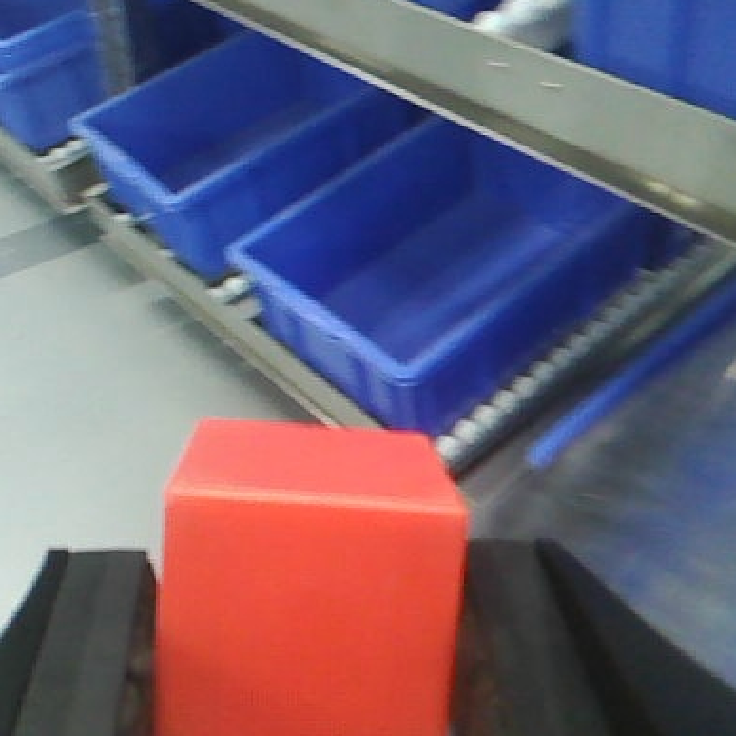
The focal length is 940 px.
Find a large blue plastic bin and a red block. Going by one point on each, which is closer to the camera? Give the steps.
Large blue plastic bin: at (425, 276), depth ≈ 135.0 cm
Red block: at (310, 596), depth ≈ 11.2 cm
Compare the depths: 11.2 < 135.0
Answer: red block
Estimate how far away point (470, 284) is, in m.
1.325
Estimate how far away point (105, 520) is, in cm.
133.2
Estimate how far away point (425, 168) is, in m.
1.372
